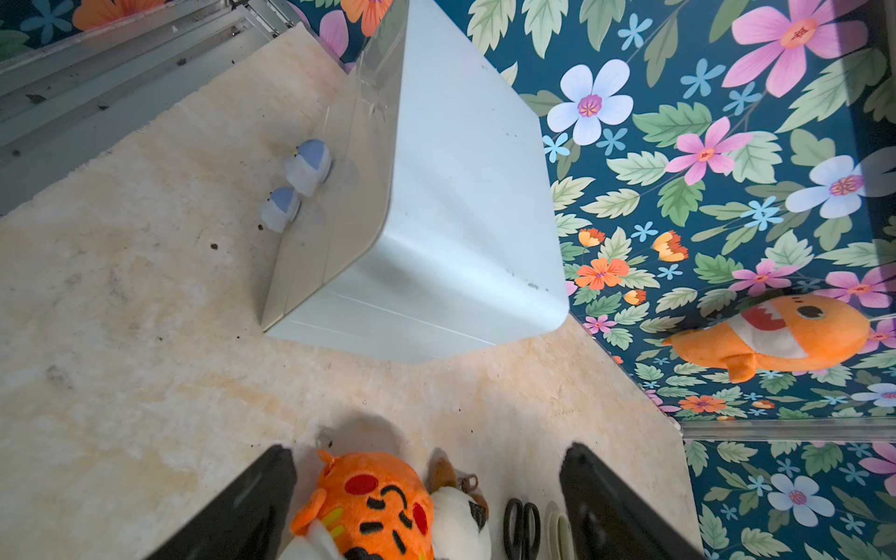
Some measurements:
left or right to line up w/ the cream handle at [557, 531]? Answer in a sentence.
Pretty sure it's right.
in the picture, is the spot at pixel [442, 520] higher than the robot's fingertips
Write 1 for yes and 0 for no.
0.
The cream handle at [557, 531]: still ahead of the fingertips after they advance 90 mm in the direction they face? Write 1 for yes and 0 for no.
1
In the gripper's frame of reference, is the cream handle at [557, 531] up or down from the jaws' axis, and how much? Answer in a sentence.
You'd move 323 mm down.
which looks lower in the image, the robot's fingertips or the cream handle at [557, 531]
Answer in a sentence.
The cream handle at [557, 531] is lower in the image.
